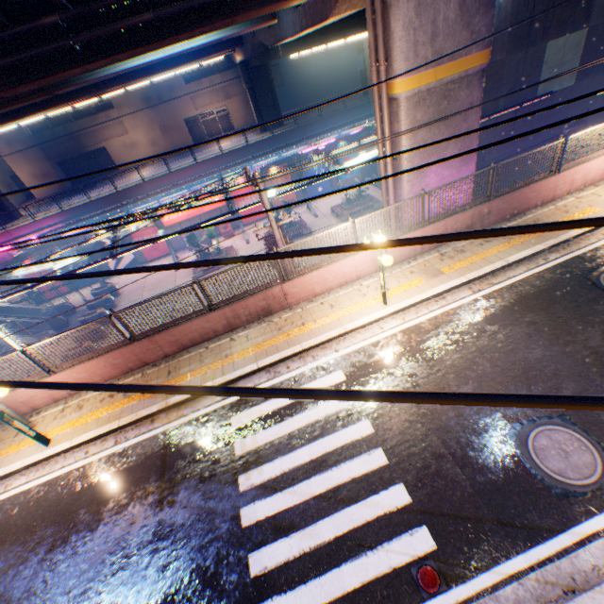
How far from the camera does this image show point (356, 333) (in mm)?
9000

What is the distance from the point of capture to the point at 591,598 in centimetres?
409

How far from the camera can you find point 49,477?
7.96m

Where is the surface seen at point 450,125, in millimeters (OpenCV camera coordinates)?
(4987, -5906, 10133)

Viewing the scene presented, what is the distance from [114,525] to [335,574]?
16.1ft

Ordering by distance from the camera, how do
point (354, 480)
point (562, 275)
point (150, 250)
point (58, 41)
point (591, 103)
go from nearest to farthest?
point (354, 480)
point (562, 275)
point (58, 41)
point (591, 103)
point (150, 250)

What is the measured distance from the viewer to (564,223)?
1190 mm

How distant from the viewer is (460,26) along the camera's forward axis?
8531mm

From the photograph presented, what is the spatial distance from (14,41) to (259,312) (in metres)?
10.9

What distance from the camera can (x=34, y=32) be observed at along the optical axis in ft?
29.7

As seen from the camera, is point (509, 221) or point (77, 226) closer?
point (509, 221)

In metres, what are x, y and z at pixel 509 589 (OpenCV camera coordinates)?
(3.07, 4.25, 4.47)

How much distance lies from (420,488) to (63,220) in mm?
33478

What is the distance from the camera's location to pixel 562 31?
61.6 ft

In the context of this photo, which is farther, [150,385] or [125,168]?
[125,168]

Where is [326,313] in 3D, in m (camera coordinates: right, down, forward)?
(0.77, 0.38, 9.70)

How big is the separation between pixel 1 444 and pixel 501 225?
58.0 feet

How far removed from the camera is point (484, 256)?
985 cm

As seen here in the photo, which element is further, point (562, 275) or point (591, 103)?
point (591, 103)

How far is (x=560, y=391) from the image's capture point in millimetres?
6371

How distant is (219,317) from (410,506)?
7.04 metres

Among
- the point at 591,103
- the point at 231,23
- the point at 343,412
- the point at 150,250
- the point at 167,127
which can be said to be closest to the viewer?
the point at 343,412

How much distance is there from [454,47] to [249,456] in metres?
12.5
